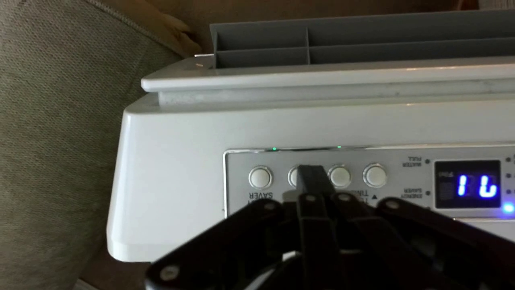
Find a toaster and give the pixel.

No toaster visible

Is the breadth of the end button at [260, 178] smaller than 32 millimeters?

Yes

